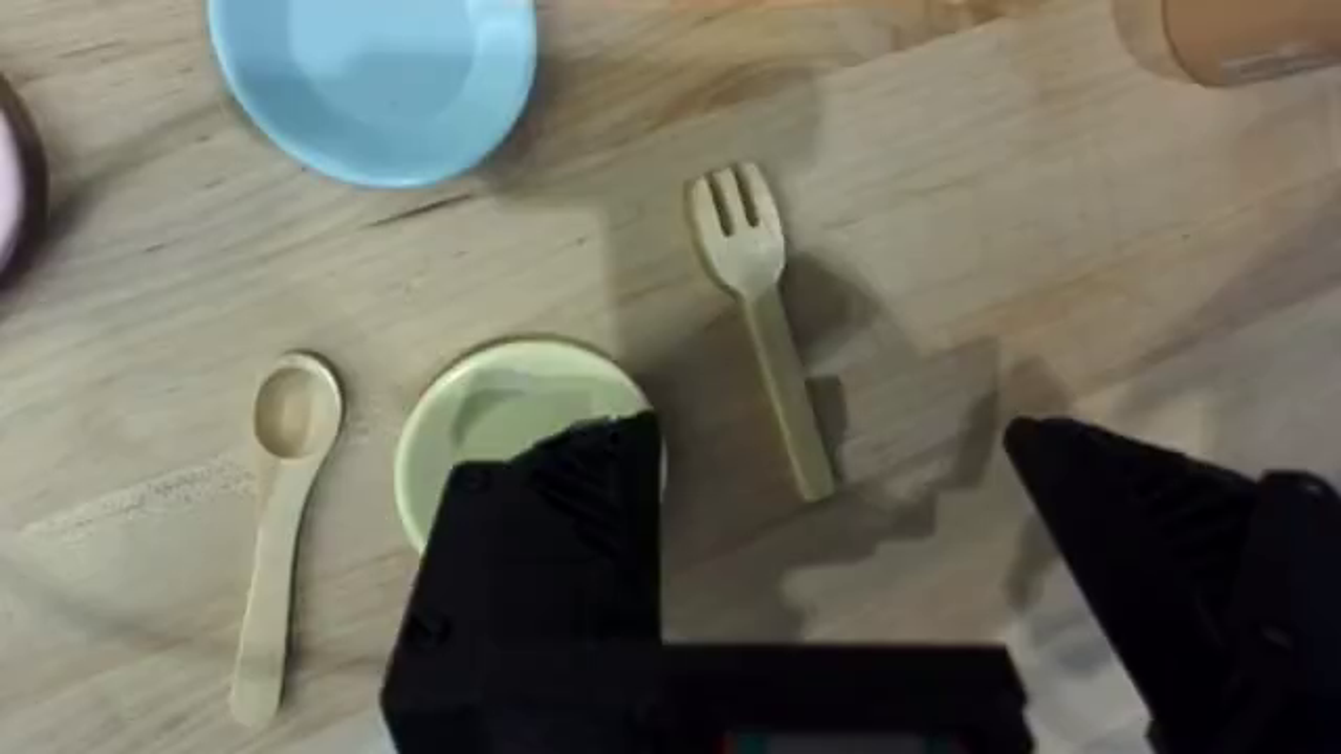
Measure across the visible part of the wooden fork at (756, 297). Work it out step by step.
Physical size ≈ 11.4 cm
Edge pixels: (721, 168), (812, 501)
Size in the image = √((812 - 721)² + (501 - 168)²) = 345 px
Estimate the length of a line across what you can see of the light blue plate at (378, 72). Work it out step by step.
Physical size ≈ 7.3 cm
Edge pixels: (231, 94), (529, 94)
Size in the image = 529 - 231 = 298 px
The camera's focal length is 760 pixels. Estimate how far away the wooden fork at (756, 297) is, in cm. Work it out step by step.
Distance from the camera = focal length · physical size / size in the image = 760 · 11.4 / 345 = 25.1 cm
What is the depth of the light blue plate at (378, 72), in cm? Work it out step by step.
Distance from the camera = focal length · physical size / size in the image = 760 · 7.3 / 298 = 18.6 cm
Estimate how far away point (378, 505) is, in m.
0.227
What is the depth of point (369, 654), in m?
0.234
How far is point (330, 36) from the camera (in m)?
0.199
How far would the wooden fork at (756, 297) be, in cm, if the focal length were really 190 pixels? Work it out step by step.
Distance from the camera = focal length · physical size / size in the image = 190 · 11.4 / 345 = 6.3 cm
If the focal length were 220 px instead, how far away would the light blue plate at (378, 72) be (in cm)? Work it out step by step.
Distance from the camera = focal length · physical size / size in the image = 220 · 7.3 / 298 = 5.4 cm
